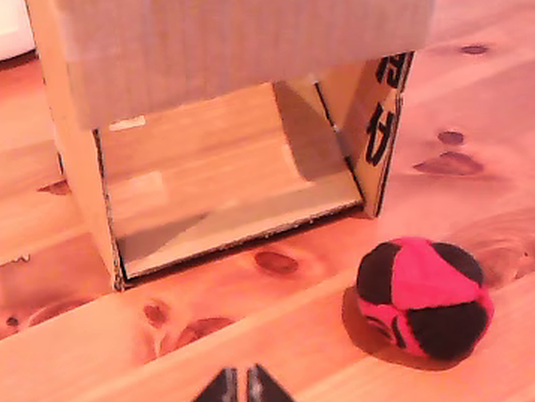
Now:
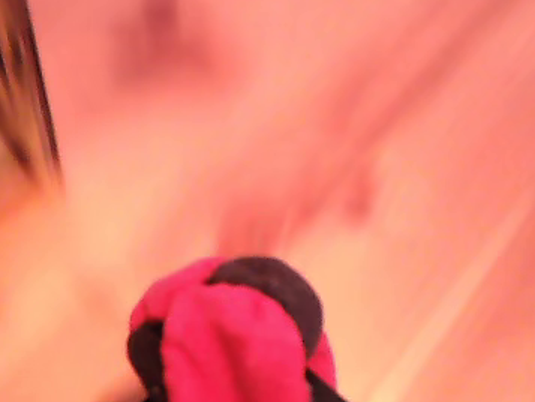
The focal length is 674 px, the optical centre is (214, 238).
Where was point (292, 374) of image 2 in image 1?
moved
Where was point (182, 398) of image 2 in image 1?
moved
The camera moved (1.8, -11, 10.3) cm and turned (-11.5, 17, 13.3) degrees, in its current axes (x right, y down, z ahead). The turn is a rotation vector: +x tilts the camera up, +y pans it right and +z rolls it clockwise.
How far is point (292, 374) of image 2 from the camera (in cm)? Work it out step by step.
Same point in image 1: it moved, so can't triangulate
Depth ≈ 9.2 cm
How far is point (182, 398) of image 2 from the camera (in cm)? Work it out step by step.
Same point in image 1: it moved, so can't triangulate
Depth ≈ 9.1 cm
